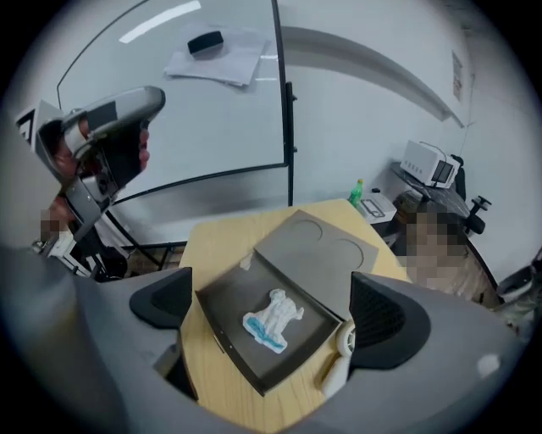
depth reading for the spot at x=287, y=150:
19.4 inches
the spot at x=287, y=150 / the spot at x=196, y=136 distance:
14.4 inches
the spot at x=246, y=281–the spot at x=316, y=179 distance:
35.8 inches
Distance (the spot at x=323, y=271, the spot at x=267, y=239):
5.9 inches
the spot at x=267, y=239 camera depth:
12.2 inches
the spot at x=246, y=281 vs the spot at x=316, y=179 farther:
the spot at x=316, y=179
